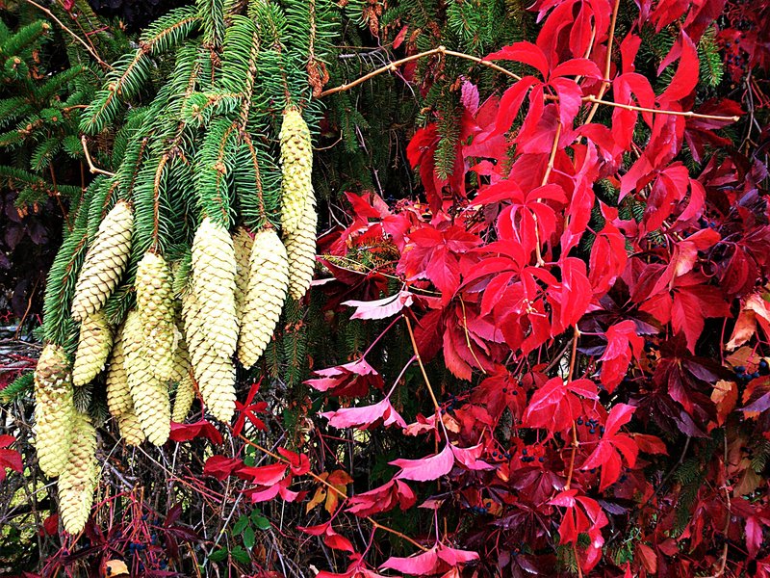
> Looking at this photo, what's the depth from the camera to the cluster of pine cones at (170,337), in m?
0.669 m.
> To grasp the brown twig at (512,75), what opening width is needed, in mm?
3 mm.
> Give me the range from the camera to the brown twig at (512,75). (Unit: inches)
27.5 in.
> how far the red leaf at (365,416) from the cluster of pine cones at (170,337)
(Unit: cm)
24.4 cm.
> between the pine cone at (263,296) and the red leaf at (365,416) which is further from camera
The red leaf.
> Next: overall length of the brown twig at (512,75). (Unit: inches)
13.9 in.
